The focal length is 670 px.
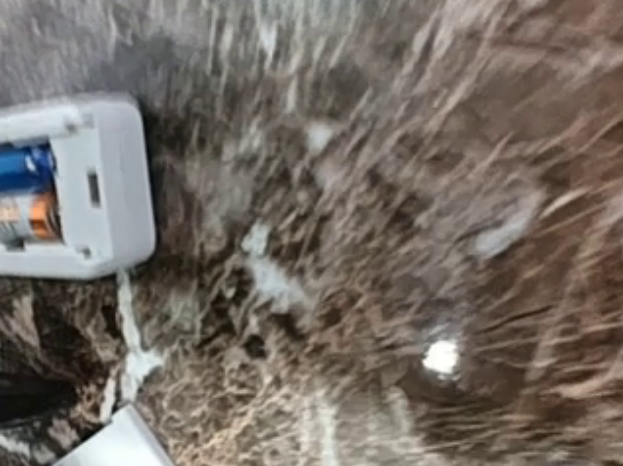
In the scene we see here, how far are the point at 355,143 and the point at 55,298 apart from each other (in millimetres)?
90

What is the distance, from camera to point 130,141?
0.13 metres

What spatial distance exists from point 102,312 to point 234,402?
0.130 feet

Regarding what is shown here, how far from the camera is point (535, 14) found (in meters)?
0.10

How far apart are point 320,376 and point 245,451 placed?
0.03 meters

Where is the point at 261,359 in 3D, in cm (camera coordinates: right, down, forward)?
(-1.0, 2.6, 13.7)

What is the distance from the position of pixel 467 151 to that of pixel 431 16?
2.4 cm

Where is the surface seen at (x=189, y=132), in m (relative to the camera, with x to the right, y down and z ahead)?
(-0.025, -0.021, 0.134)

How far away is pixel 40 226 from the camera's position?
131mm

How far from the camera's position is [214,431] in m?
0.15

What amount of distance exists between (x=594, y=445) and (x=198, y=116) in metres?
0.10

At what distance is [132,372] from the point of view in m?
0.15

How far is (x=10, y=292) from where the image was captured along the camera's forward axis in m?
0.17

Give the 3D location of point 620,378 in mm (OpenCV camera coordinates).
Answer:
(54, 25, 106)

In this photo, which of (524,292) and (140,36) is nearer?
(524,292)

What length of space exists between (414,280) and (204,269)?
4.5 cm

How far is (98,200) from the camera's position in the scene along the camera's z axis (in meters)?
0.12

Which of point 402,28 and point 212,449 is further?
point 212,449

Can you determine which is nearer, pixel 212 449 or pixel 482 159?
pixel 482 159

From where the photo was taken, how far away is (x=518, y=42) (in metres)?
0.10

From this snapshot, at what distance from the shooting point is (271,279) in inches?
5.22
